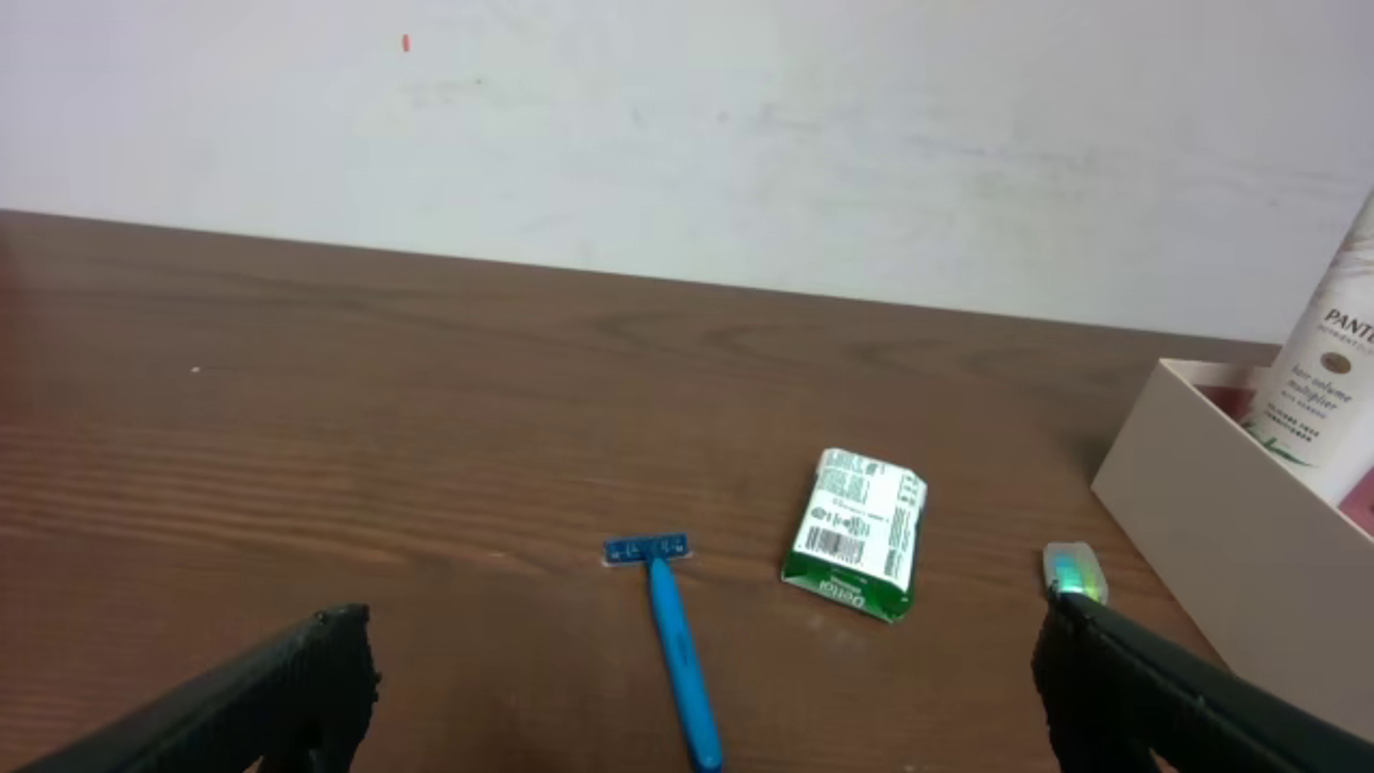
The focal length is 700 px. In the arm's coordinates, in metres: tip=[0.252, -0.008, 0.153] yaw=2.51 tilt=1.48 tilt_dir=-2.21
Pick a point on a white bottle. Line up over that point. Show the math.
White bottle: at (1310, 419)
Spot straight below the gripper: below the picture
Error right in the picture ≈ 0.281 m
Error up in the picture ≈ 0.191 m
Picture right, in the arm's axes = (cos(yaw), sin(yaw)) = (cos(2.51), sin(2.51)) = (-0.807, 0.590)
Picture up, in the arm's axes = (-sin(yaw), cos(yaw)) = (-0.590, -0.807)
Move = error right × picture right + error up × picture up = 0.281 × (-0.807, 0.590) + 0.191 × (-0.590, -0.807) = (-0.339, 0.012) m
New position = tip + move = (0.252, -0.008) + (-0.339, 0.012) = (-0.087, 0.004) m
Distance to move = √((-0.339)² + 0.012²) = 0.339 m
Lined up before the move (within 0.02 m)? 0.339 ≥ 0.02, so no
